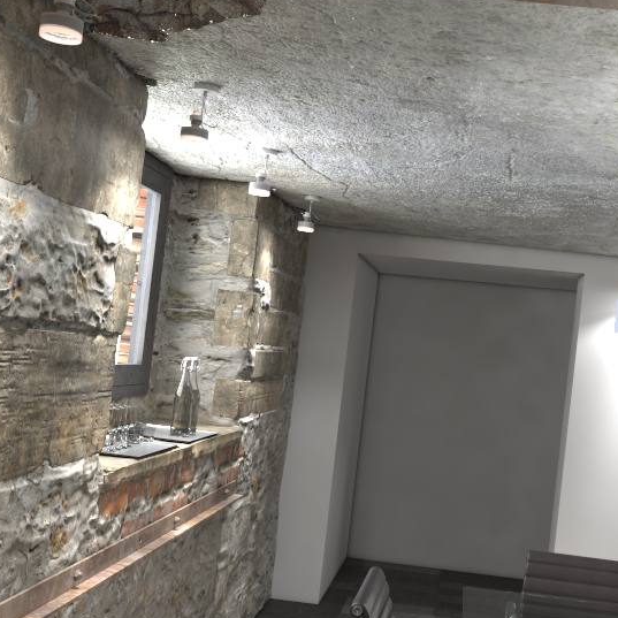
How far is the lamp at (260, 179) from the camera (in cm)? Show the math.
Endpoints: (270, 147), (257, 196)
Physical span ≈ 18.0 cm
Span in pixels = √((270 - 257)² + (196 - 147)²) = 51 px
Focal length ≈ 1020 px
Depth = focal length · physical span / span in pixels = 1020 · 18.0 / 51 = 360.0 cm
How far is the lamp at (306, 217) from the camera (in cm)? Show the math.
Endpoints: (310, 195), (304, 232)
Physical span ≈ 17.5 cm
Span in pixels = √((310 - 304)² + (232 - 195)²) = 37 px
Depth = focal length · physical span / span in pixels = 1020 · 17.5 / 37 = 482.4 cm
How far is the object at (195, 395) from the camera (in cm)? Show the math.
Endpoints: (196, 357), (193, 434)
Physical span ≈ 30.0 cm
Span in pixels = √((196 - 193)² + (434 - 357)²) = 77 px
Depth = focal length · physical span / span in pixels = 1020 · 30.0 / 77 = 397.4 cm
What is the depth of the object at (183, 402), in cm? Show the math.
Endpoints: (183, 357), (182, 436)
Physical span ≈ 29.8 cm
Span in pixels = √((183 - 182)² + (436 - 357)²) = 79 px
Depth = focal length · physical span / span in pixels = 1020 · 29.8 / 79 = 384.8 cm
